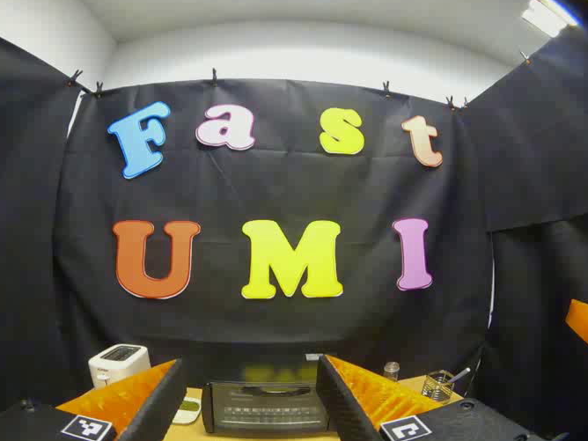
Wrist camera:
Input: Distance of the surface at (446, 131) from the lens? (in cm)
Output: 107.0 centimetres
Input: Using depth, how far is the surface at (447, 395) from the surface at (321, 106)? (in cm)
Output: 121.2 centimetres
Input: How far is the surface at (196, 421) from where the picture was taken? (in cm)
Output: 49.3 centimetres
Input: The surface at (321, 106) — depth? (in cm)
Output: 107.7 centimetres
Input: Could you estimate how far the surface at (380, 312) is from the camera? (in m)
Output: 0.875 metres
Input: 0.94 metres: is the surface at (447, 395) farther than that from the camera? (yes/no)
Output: no
